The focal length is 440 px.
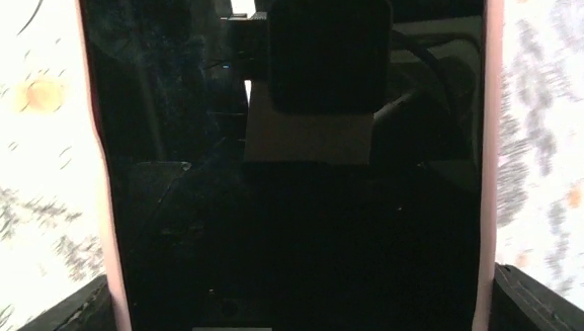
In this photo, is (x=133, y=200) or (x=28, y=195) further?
(x=28, y=195)

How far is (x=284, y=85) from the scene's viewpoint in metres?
0.073

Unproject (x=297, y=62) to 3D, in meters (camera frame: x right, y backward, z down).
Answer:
(0.001, -0.072, -0.017)

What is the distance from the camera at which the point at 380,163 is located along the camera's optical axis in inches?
2.99

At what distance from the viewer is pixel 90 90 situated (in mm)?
75

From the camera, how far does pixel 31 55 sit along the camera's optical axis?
0.160 m

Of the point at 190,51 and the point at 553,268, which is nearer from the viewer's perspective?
the point at 190,51

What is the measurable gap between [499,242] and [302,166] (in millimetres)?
236

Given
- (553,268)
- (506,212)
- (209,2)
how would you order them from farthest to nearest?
(553,268)
(506,212)
(209,2)

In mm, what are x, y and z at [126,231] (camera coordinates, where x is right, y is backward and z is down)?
(-30, -80, 12)

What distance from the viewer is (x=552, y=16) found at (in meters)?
0.287

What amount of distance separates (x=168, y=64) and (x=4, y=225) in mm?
126

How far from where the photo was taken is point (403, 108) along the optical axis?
0.242 ft

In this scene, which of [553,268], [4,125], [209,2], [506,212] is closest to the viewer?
[209,2]

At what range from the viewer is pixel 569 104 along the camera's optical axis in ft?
0.972

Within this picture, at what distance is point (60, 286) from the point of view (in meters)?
0.168

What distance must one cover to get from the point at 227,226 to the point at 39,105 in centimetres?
12.2

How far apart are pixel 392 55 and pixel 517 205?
0.800 feet

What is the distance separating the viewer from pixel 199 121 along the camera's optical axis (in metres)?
0.075

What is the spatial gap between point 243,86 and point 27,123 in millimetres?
125

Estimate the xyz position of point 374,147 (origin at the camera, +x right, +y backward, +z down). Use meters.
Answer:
(0.014, -0.075, -0.003)

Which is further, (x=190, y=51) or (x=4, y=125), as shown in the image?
(x=4, y=125)
